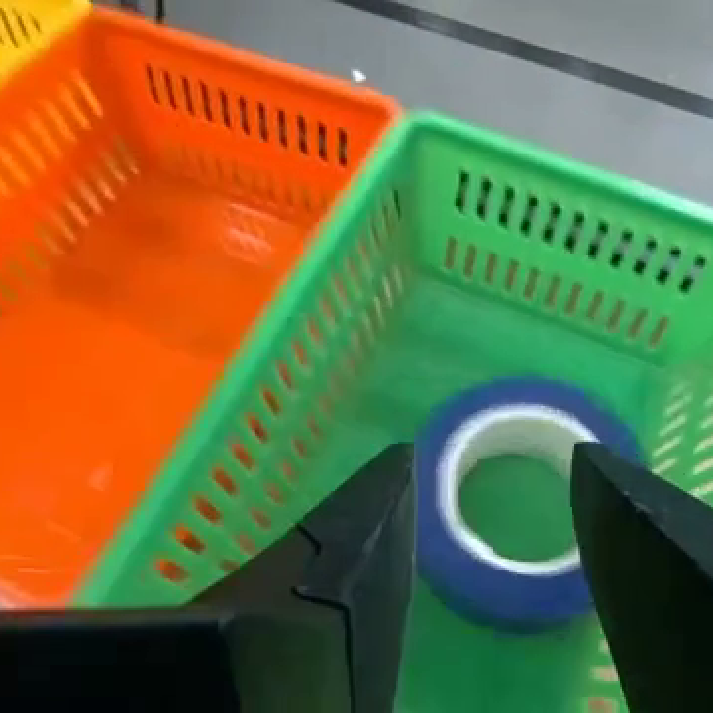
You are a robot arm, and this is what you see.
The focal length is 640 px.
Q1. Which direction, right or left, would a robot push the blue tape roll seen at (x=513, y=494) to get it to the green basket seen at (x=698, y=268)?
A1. right

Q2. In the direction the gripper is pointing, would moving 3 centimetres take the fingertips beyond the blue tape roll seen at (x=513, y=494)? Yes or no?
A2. no

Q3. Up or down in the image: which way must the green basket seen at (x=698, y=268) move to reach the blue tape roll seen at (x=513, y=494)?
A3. down

